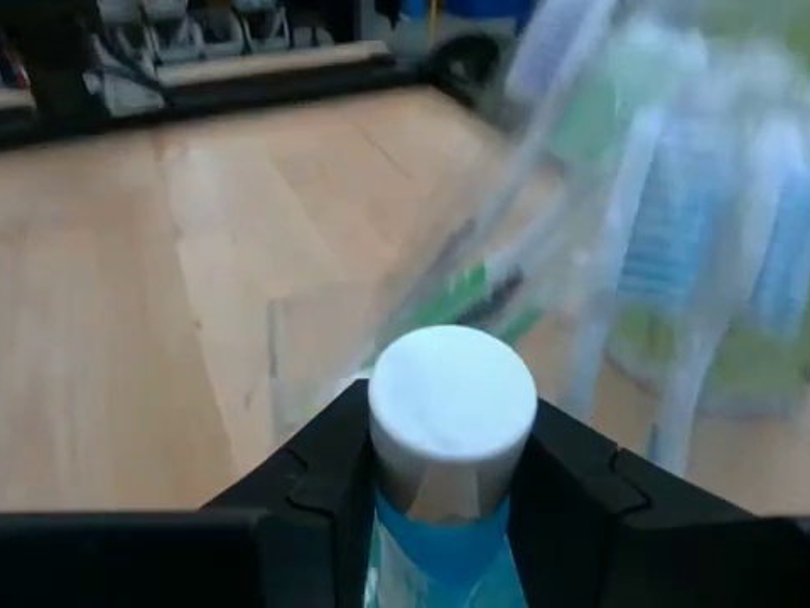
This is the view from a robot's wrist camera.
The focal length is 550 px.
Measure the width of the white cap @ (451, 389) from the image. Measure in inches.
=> Best guess: 1 in.
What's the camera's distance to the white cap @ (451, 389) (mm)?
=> Depth: 78 mm.
